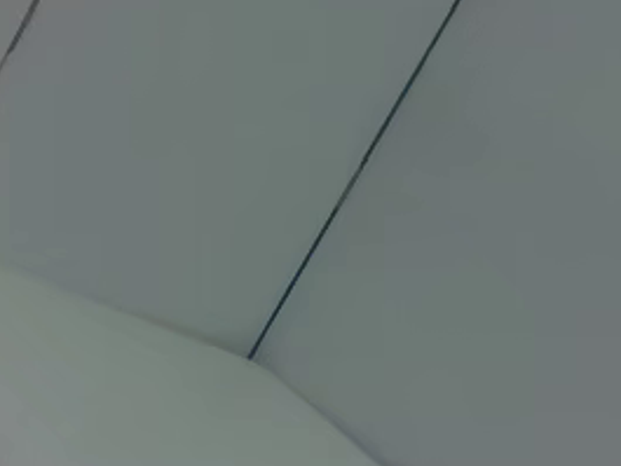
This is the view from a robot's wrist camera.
The distance from the camera to the spot at pixel (141, 115) is 1.15 metres.
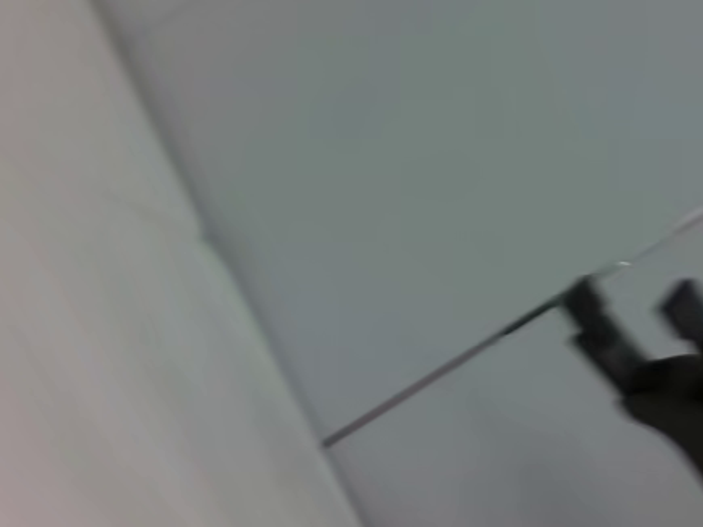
The distance from the camera to the spot at pixel (508, 2) is 0.78 metres.
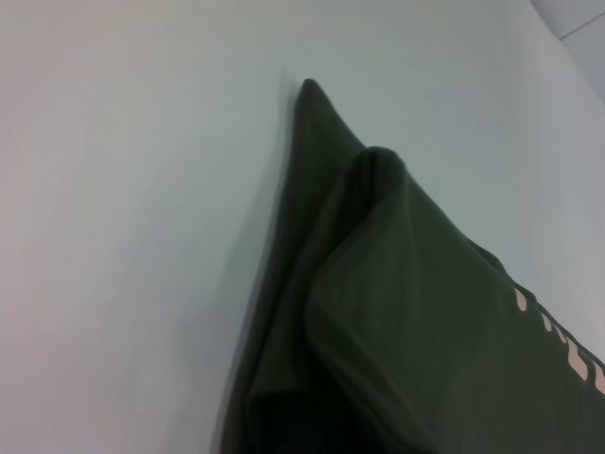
The distance from the camera to the spot at pixel (205, 340) is 0.21 metres.
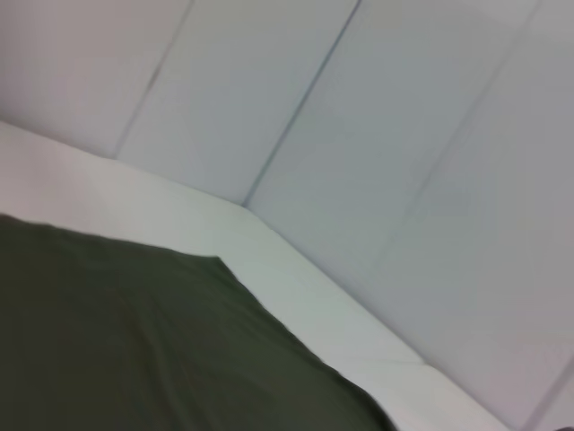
The distance from the camera to the spot at pixel (425, 293) is 1.06 metres.
